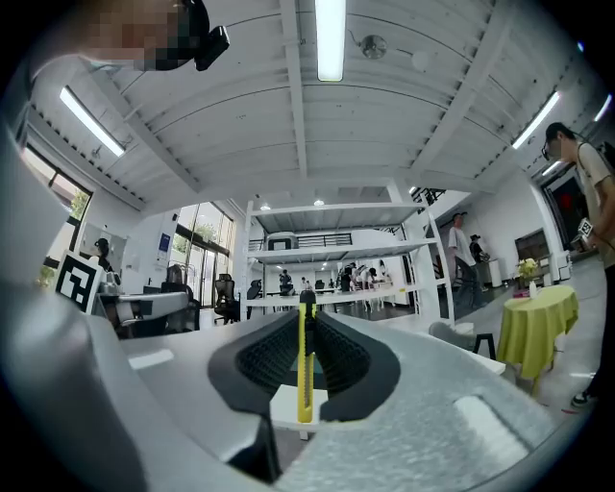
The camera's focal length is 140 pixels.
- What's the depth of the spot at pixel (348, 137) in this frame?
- Maybe 1.611 m.
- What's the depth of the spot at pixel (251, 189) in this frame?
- Maybe 2.112 m.
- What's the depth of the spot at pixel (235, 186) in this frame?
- Maybe 2.117 m.
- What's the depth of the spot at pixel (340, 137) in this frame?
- Maybe 1.610 m.
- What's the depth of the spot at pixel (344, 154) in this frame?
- Maybe 1.868 m.
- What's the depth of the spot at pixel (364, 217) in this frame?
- Maybe 1.597 m.
